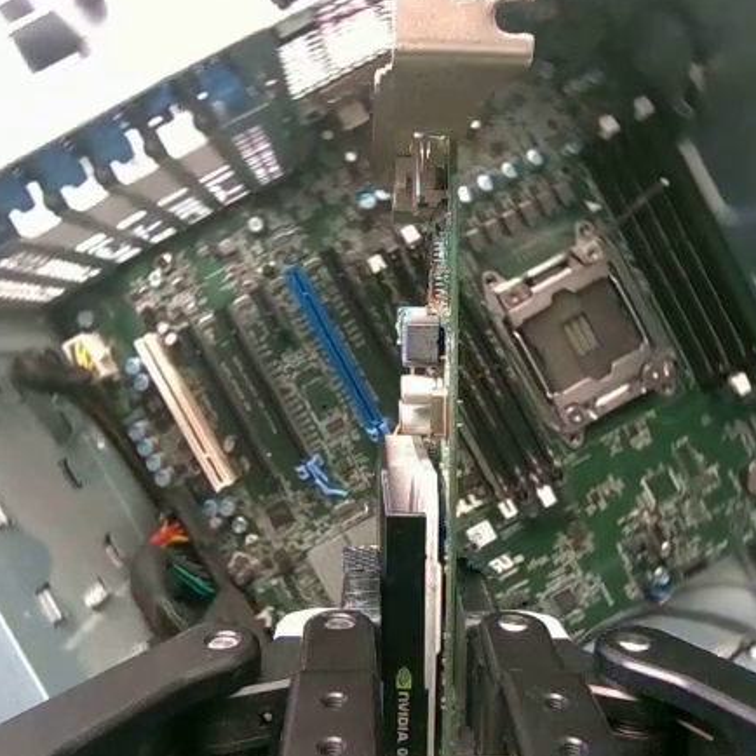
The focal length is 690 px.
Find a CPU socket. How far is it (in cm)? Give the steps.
Location: (570, 316)
Edges: (543, 263), (619, 405)
Span in pixels = √((619 - 543)² + (405 - 263)²) = 161 px
True span ≈ 8.3 cm
Depth = focal length · true span / span in pixels = 690 · 8.3 / 161 = 35.6 cm
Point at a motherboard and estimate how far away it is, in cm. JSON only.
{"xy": [640, 436], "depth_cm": 36.1}
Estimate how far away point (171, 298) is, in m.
0.354
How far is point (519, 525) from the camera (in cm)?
36.0
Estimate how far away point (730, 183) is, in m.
0.335
